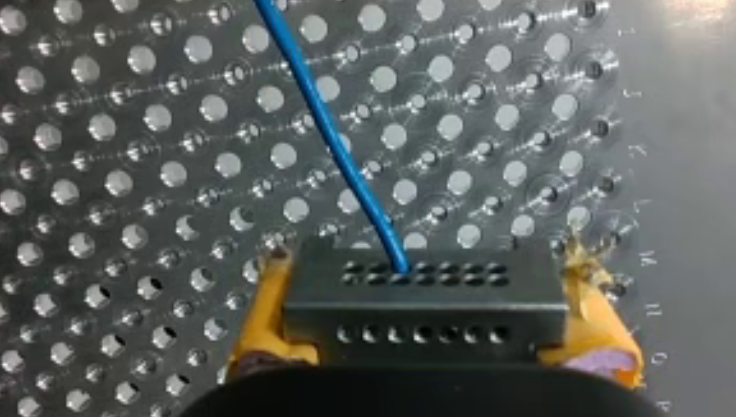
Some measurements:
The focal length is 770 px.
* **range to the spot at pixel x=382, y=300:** 5 in
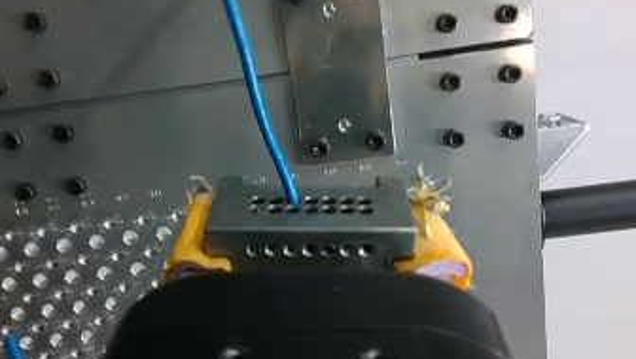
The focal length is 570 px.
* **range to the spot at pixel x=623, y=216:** 14 in
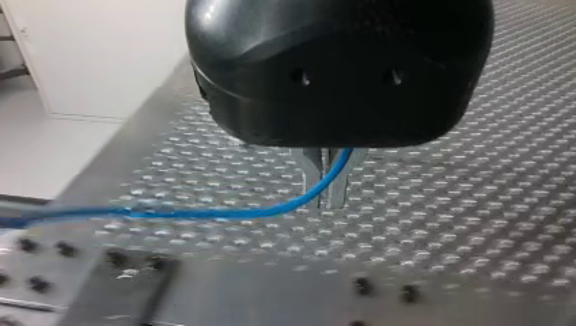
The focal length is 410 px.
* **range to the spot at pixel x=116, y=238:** 12 in
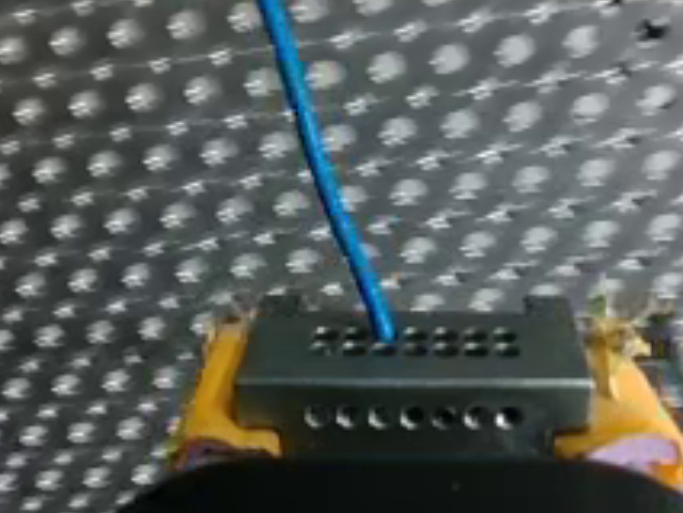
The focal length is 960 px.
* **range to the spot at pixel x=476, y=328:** 5 in
